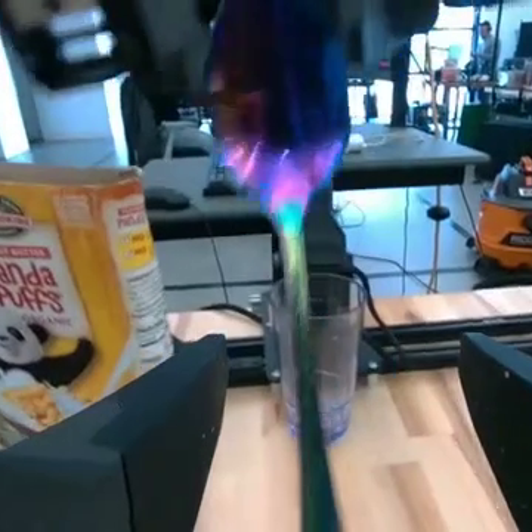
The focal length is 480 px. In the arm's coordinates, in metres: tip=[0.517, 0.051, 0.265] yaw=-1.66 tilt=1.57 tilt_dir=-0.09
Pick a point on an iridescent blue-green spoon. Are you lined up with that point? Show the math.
Iridescent blue-green spoon: at (285, 163)
Where the gripper would land if lowered vertically: below the image
Offset right in the image ≈ -0.014 m
Offset up in the image ≈ 0.019 m
Image right, in the arm's axes = (cos(yaw), sin(yaw)) = (cos(-1.66), sin(-1.66)) = (-0.089, -0.996)
Image up, in the arm's axes = (-sin(yaw), cos(yaw)) = (0.996, -0.089)
Move = offset right × image right + offset up × image up = -0.014 × (-0.089, -0.996) + 0.019 × (0.996, -0.089) = (0.020, 0.012) m
Goal = tip + move = (0.517, 0.051) + (0.020, 0.012) = (0.537, 0.063) m
Distance to move = √(0.020² + 0.012²) = 0.023 m
Lined up (within 0.02 m)? 0.023 ≥ 0.02, so no
